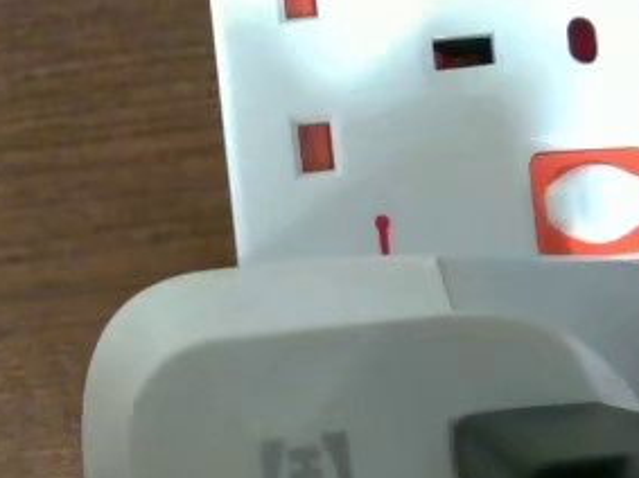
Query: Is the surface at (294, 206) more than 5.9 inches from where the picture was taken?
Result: No.
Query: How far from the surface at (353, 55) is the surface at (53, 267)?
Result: Roughly 7.0 centimetres.
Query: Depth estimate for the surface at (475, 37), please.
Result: I'd estimate 11.5 centimetres.
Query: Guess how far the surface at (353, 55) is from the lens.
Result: Looks like 11.5 centimetres.
